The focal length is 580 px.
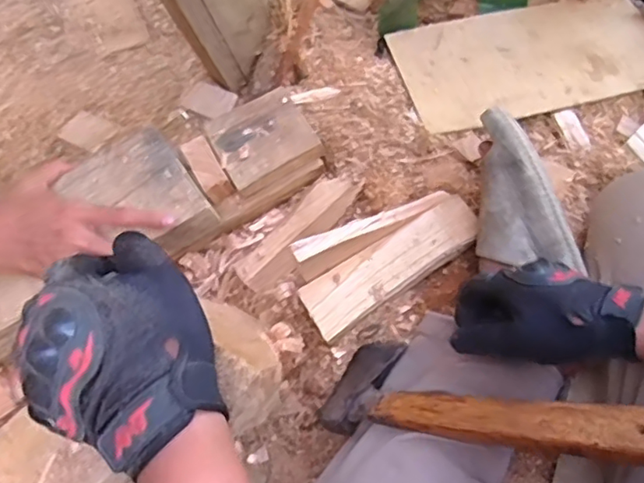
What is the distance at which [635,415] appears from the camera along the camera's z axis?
39.6 centimetres

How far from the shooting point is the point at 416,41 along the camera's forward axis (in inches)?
33.26

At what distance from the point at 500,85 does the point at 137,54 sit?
507 mm

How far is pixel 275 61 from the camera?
0.697 metres

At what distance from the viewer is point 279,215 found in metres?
0.699

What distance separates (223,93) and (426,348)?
0.389 metres

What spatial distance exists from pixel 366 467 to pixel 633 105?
0.616 meters

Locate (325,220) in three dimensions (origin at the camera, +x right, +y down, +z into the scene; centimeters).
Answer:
(0.7, -2.3, 65.5)

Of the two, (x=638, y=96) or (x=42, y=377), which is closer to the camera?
(x=42, y=377)

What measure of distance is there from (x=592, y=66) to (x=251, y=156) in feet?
1.649

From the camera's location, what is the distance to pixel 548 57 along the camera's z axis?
0.791 m

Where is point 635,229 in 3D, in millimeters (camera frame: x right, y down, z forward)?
(314, -12, 537)

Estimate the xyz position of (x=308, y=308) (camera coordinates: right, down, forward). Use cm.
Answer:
(-1.1, 7.2, 63.1)

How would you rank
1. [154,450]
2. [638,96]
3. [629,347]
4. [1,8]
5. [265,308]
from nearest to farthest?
[154,450] < [629,347] < [265,308] < [638,96] < [1,8]

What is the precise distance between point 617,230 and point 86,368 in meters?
0.493

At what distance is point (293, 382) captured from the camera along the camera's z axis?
2.062ft

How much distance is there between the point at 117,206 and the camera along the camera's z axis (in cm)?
61.5

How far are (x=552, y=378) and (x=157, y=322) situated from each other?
1.343 feet

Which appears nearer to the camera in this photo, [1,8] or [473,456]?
[473,456]

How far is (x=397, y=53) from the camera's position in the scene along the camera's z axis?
2.764 ft

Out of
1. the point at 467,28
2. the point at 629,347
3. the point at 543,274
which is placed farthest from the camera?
the point at 467,28

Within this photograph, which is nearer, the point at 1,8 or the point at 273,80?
the point at 273,80

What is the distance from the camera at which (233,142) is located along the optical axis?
2.174 ft
